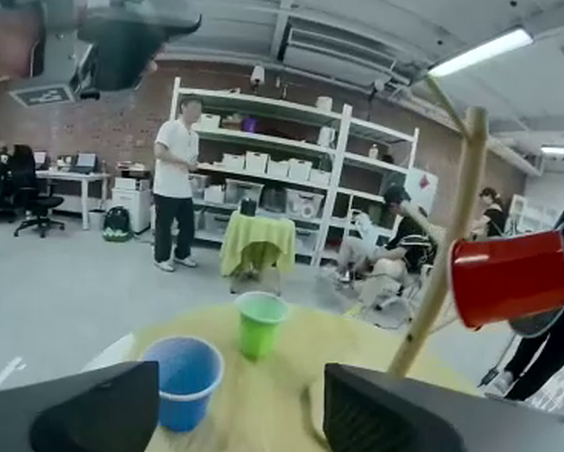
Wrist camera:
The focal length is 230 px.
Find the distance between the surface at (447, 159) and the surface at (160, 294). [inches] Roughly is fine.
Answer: 191
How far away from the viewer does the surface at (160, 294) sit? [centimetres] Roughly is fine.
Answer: 165
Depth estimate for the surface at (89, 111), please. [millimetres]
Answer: 2727
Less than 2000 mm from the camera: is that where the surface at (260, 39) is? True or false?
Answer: false
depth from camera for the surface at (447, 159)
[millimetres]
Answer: 3830
